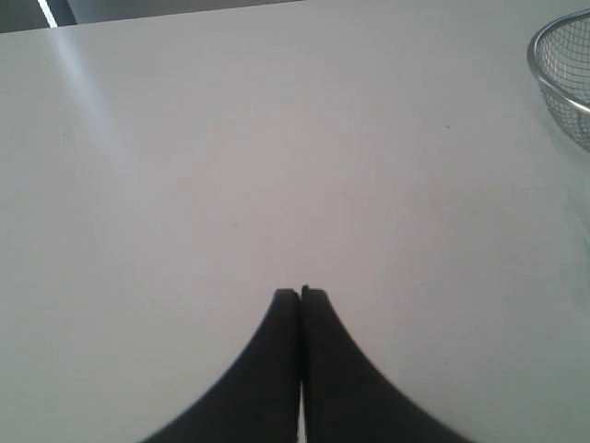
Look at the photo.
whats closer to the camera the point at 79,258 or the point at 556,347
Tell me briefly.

Going with the point at 556,347.

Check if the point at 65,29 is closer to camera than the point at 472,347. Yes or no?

No

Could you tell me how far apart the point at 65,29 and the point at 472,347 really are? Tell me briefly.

About 70.9 centimeters apart.

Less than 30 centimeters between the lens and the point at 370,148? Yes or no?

No

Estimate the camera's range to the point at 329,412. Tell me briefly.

The depth is 6.6 centimeters.

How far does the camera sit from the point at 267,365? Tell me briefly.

I'd say 8.0 centimeters.

